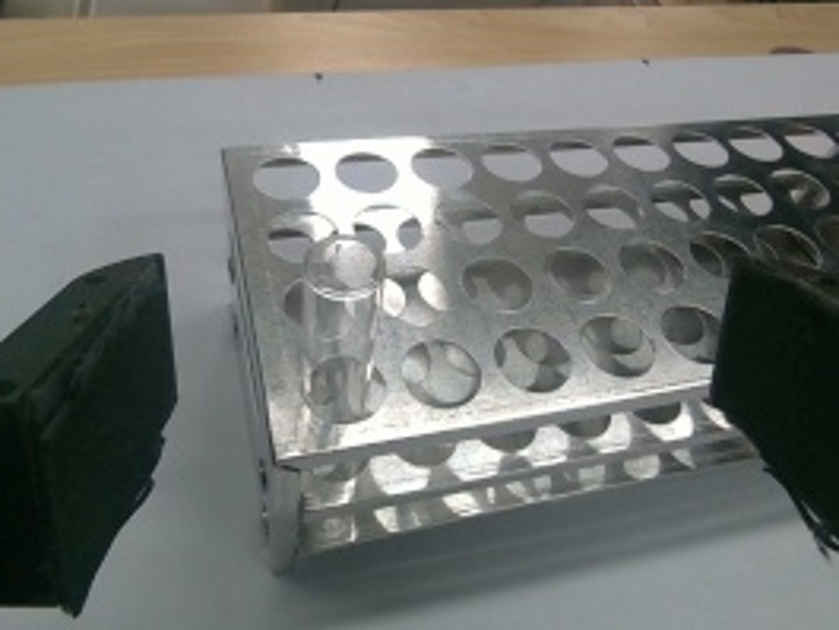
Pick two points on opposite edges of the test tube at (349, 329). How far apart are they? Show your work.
Physical size ≈ 1.6 cm
Endpoints: (305, 326), (375, 331)
Size in pixels = √((375 - 305)² + (331 - 326)²) = 70 px
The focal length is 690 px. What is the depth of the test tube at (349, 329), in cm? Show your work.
Distance = focal length · physical size / size in pixels = 690 · 1.6 / 70 = 15.8 cm
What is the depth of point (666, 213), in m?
0.205
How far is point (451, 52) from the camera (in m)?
0.432
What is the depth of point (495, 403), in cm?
15.7
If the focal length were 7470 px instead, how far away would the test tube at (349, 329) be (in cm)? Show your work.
Distance = focal length · physical size / size in pixels = 7470 · 1.6 / 70 = 170.7 cm
